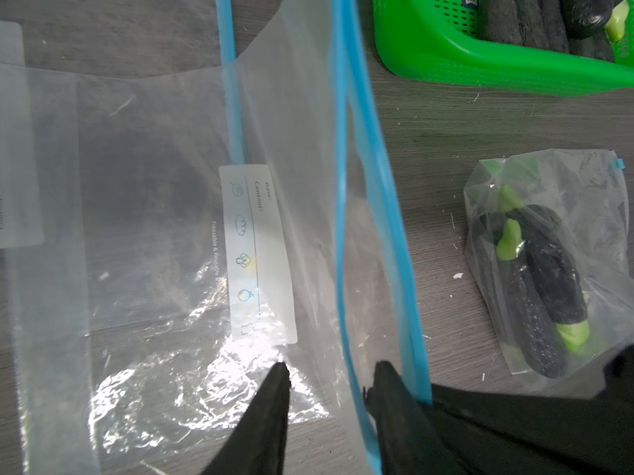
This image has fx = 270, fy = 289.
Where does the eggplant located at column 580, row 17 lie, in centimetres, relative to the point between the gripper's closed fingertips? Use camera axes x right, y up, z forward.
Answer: (26.0, 25.4, 17.6)
